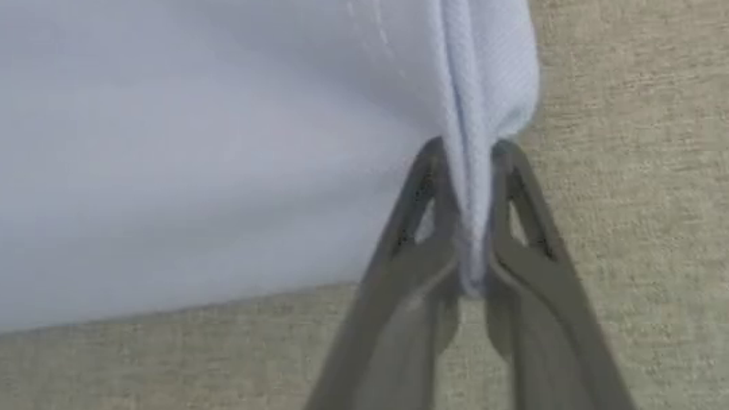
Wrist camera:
- Could you tell me how far apart the spot at (120, 391) and the spot at (107, 209) really are in cm? Reply in plain English.
- My estimate is 4.3 cm.
- Is the spot at (107, 209) more remote from the camera than the spot at (685, 277)?
- Yes.
- I'd like to know which is nearer the camera: the spot at (627, 4) or the spot at (73, 51). Reply in plain English.
- Closer: the spot at (627, 4)
- So how far is the spot at (73, 51) from the spot at (685, 277) in cm? Reply in plain English.
- They're about 15.8 cm apart.
- depth from camera for the spot at (119, 239)
Measure in cm. Reply in plain English.
- That's 16.4 cm.
- How far does the spot at (184, 247) lie from the point of view of this shot in cm? Reply in plain English.
- It's about 16.1 cm away.
- From where this photo was taken, how far away is the spot at (120, 391) in cm? Reply in plain English.
- That's 17.3 cm.
